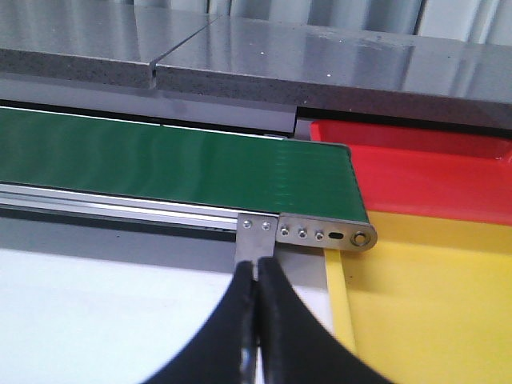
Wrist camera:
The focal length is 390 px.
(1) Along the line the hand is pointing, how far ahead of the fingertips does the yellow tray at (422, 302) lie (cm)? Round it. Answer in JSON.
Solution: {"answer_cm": 19}
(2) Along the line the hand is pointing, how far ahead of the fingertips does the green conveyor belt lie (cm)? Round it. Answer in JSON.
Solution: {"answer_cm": 27}
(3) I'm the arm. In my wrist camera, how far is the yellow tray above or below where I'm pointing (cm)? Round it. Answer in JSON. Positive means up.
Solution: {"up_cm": -14}
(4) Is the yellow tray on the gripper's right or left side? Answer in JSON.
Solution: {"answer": "right"}
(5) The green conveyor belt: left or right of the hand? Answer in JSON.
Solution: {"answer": "left"}
